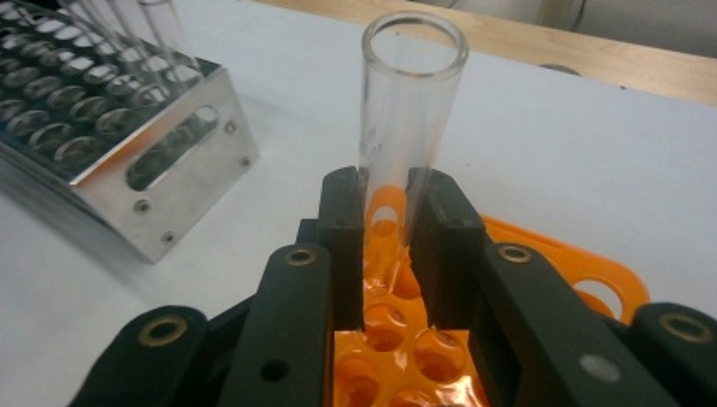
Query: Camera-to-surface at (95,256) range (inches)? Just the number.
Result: 9.1
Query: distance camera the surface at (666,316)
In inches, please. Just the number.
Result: 2.4
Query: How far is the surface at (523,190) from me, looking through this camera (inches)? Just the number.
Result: 9.1
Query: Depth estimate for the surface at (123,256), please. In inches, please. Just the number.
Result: 9.0
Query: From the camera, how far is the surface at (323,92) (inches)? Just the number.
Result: 12.2
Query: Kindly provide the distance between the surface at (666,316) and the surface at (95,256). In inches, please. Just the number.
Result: 10.7
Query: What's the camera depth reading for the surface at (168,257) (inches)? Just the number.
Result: 8.9
